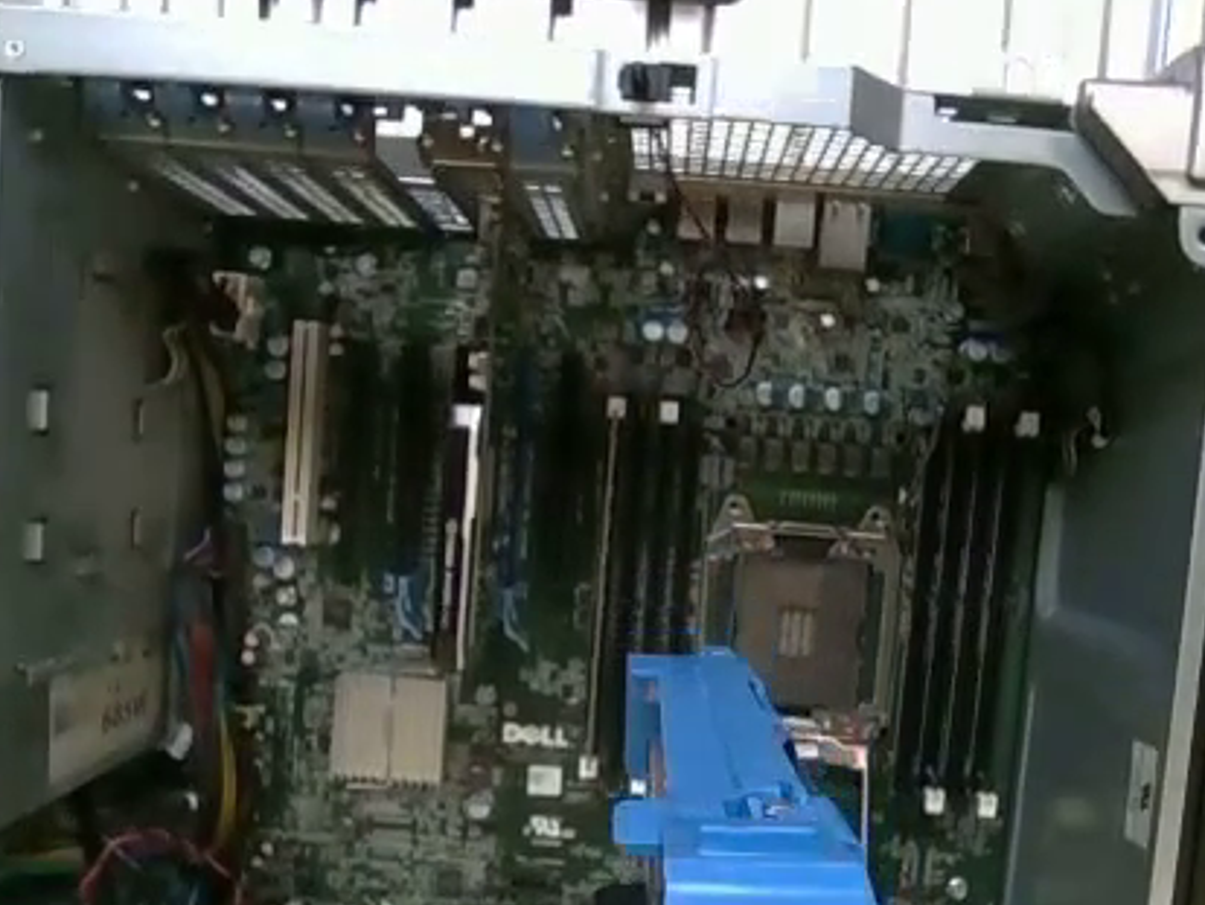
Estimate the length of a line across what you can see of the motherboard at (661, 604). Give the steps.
Real size: about 31.3 cm
Edge pixels: (245, 613), (1025, 598)
Size in the image = sqrt((1025 - 245)^2 + (613 - 598)^2) = 780 px
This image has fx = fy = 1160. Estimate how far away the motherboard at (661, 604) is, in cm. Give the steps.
Distance = focal length * real size / size in the image = 1160 * 31.3 / 780 = 46.5 cm
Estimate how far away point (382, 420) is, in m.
0.456
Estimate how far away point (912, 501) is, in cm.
45.7
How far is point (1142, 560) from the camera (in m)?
0.364
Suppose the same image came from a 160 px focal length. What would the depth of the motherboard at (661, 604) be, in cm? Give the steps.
Distance = focal length * real size / size in the image = 160 * 31.3 / 780 = 6.4 cm
